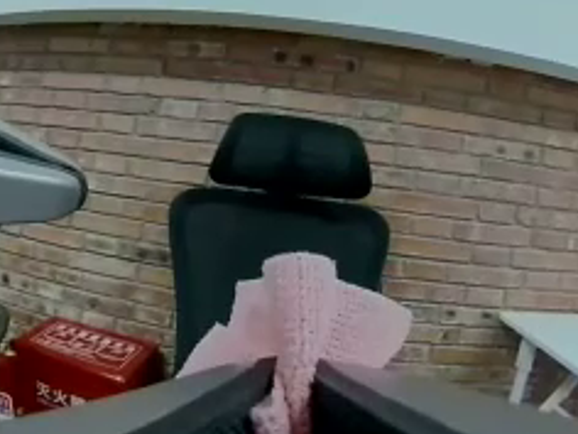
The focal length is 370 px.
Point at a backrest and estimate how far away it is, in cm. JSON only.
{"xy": [275, 170], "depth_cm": 86.5}
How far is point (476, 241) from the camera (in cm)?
102.8
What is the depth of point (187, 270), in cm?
84.9
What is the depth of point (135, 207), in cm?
106.3
